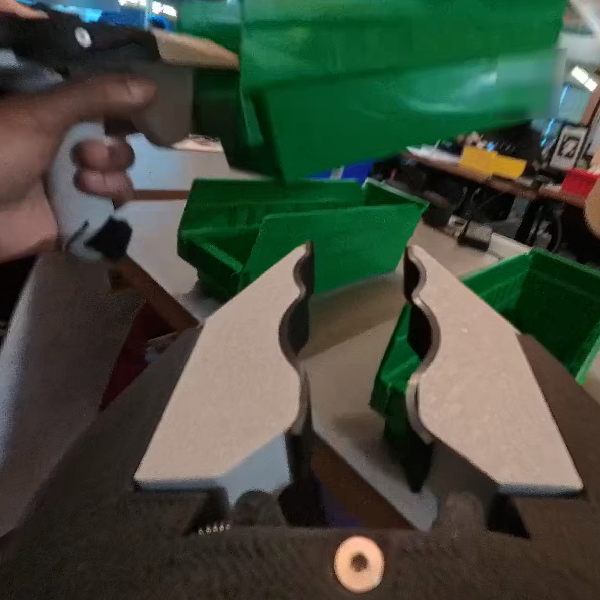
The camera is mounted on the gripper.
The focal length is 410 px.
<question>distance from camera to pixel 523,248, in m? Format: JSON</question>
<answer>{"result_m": 0.80}</answer>
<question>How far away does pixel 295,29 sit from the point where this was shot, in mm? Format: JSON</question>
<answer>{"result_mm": 189}</answer>
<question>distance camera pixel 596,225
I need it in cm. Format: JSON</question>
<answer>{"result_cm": 49}</answer>
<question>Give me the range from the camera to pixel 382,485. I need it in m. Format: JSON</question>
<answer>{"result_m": 0.25}</answer>
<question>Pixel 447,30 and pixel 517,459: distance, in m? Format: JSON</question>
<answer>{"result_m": 0.26}</answer>
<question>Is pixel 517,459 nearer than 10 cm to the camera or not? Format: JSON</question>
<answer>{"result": true}</answer>
